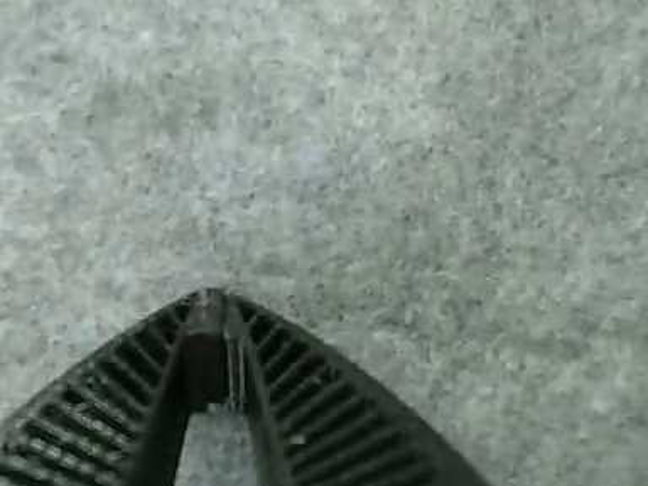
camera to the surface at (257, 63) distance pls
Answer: 13.0 cm
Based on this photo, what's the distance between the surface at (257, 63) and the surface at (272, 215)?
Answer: 2.6 cm
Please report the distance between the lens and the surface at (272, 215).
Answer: 13.0 cm
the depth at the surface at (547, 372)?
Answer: 13.7 cm
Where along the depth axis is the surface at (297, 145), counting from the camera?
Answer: 13.1 cm
